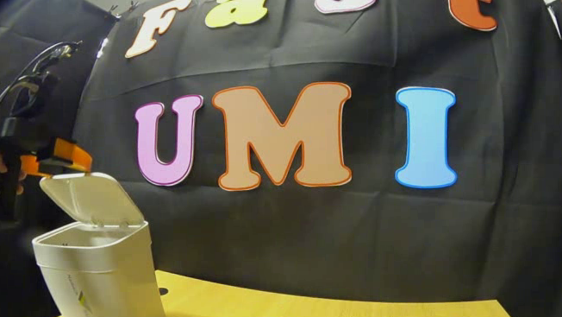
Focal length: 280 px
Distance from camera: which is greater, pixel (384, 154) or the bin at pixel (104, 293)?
pixel (384, 154)

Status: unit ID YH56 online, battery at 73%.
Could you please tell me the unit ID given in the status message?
YH56

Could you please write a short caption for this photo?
Colourful letters on a black backdrop

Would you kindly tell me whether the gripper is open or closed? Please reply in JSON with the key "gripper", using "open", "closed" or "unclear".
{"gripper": "unclear"}

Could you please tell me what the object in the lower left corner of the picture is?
A white bin with its lid open

